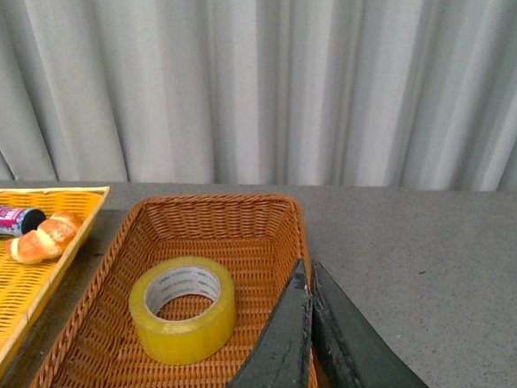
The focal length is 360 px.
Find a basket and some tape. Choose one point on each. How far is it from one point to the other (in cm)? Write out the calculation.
Basket: pixel (253, 233), depth ≈ 54.0 cm
Tape: pixel (172, 342), depth ≈ 33.9 cm
Gap in the image plane ≈ 10.6 cm
Depth gap = 54.0 - 33.9 = 20.1 cm
Total distance = sqrt(gap in the image plane^2 + depth gap^2) = sqrt(10.6^2 + 20.1^2) = 22.7 cm
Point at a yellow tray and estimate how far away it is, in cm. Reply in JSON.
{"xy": [17, 290], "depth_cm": 45.2}
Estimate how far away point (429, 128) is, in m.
0.66
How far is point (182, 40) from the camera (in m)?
0.57
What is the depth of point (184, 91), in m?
0.61
